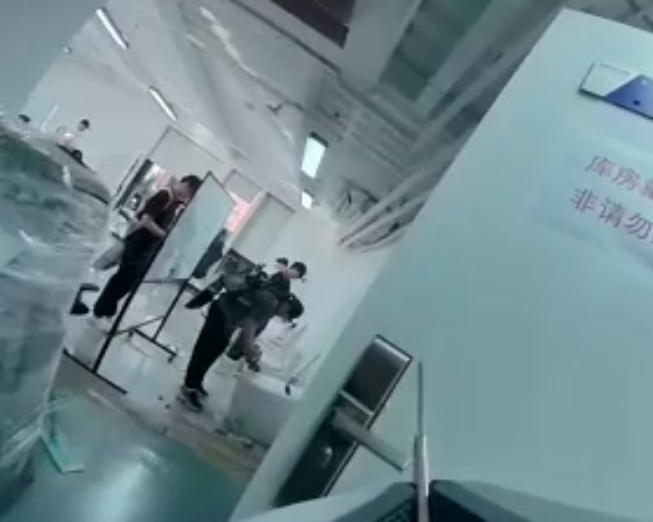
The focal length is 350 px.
How far does the camera sit from the point at 565,268? Answer: 0.446 m.
So how far away from us is the point at 455,40 in this picture? Answer: 1.610 m.
In this image, is the point at 136,427 over 0.83 m away from the camera? (Y/N) Answer: Y.
How do the point at 401,471 and the point at 406,111 compare, which is closer to the camera? Answer: The point at 401,471.
